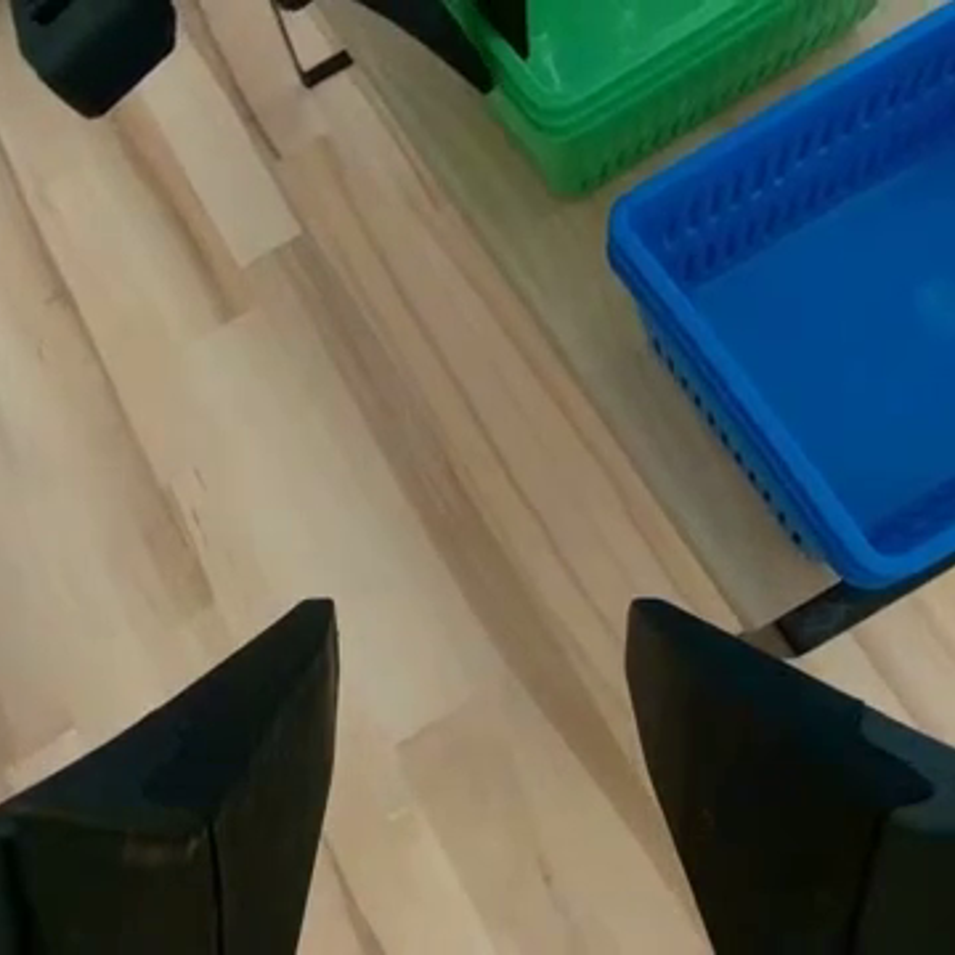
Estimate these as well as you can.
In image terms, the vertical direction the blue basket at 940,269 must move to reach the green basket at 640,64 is up.
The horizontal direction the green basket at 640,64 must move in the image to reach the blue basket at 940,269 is right.
